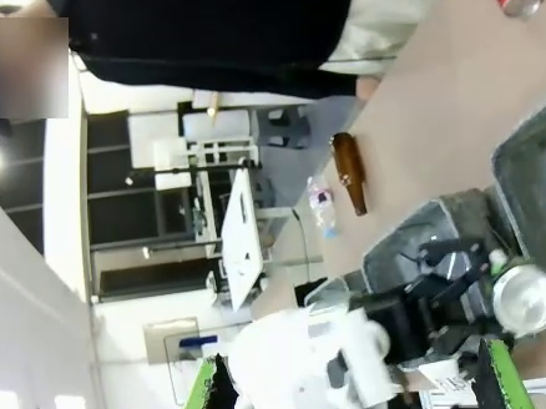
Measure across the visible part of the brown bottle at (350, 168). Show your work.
True size ~ 19.1 cm
Opposite edges: (341, 132), (361, 214)
Size in pixels = sqrt((361 - 341)**2 + (214 - 132)**2) = 84 px
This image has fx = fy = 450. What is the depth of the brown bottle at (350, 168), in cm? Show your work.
Depth = focal length * true size / size in pixels = 450 * 19.1 / 84 = 102.3 cm
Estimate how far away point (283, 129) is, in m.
3.926
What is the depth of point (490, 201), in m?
0.608
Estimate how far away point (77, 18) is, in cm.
58.0
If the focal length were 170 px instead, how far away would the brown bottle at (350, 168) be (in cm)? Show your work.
Depth = focal length * true size / size in pixels = 170 * 19.1 / 84 = 38.7 cm
